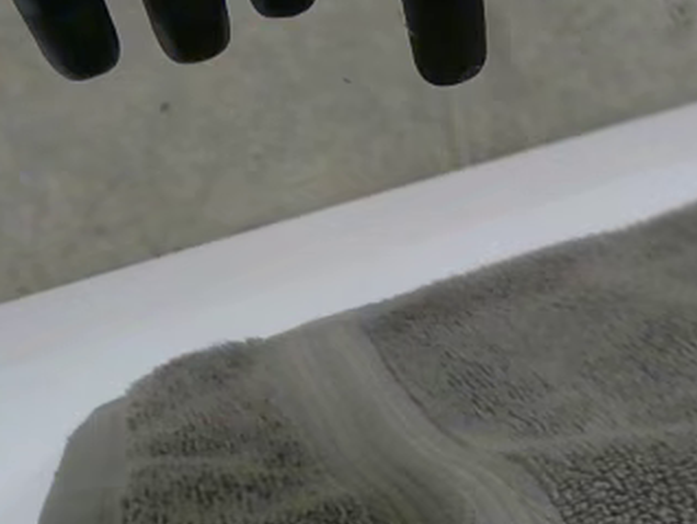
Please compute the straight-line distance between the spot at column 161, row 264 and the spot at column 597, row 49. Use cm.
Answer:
37.9
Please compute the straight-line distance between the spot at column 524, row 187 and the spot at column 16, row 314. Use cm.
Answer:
35.5
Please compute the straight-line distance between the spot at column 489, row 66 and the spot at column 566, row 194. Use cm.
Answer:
13.7
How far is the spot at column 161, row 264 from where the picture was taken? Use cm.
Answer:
61.8
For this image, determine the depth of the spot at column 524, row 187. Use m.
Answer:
0.609
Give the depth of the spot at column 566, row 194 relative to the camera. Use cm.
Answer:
58.5
